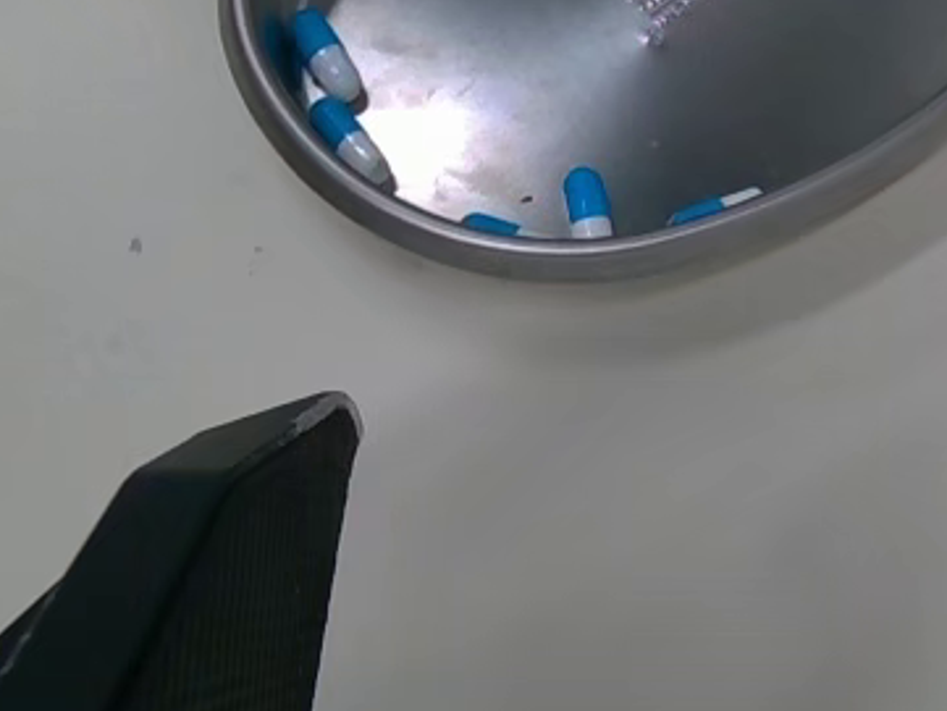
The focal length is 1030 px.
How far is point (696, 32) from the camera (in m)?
0.202
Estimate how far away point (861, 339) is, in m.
0.183
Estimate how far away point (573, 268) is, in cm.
16.9
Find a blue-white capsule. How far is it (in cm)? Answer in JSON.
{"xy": [326, 59], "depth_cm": 18.7}
